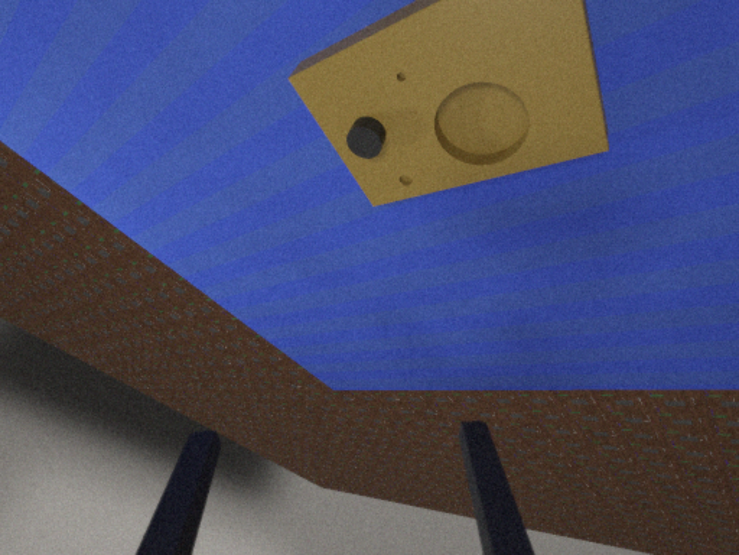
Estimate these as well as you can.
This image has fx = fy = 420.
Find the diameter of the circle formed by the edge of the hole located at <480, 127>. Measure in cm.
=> 5 centimetres
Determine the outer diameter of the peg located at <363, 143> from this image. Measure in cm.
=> 2 centimetres
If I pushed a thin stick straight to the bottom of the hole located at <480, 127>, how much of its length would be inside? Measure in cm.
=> 1 centimetre
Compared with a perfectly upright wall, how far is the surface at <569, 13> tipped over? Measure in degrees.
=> 90 degrees
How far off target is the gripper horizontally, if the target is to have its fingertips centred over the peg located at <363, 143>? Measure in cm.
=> 5 centimetres
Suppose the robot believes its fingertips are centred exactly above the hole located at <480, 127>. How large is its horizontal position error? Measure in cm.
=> 2 centimetres
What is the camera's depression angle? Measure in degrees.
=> 34 degrees
